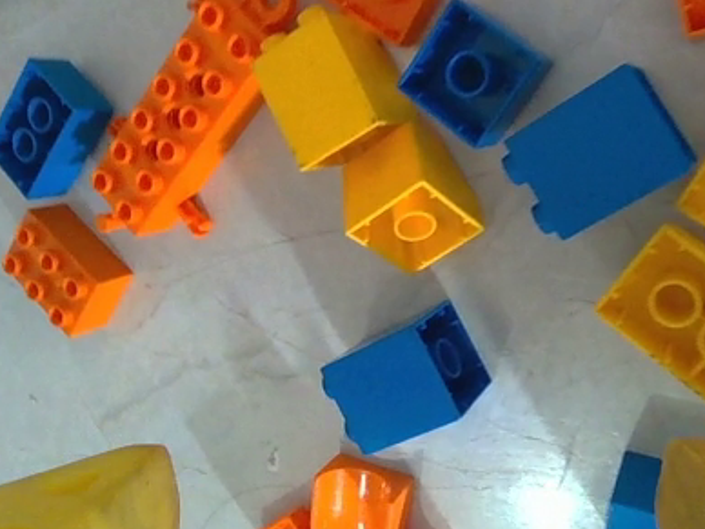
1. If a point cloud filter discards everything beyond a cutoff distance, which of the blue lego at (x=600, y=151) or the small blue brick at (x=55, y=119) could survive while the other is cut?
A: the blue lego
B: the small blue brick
A
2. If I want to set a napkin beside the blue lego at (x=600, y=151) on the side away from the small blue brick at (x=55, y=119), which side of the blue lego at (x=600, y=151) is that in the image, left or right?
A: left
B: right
B
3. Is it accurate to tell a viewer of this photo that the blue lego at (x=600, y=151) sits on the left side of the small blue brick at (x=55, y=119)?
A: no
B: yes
A
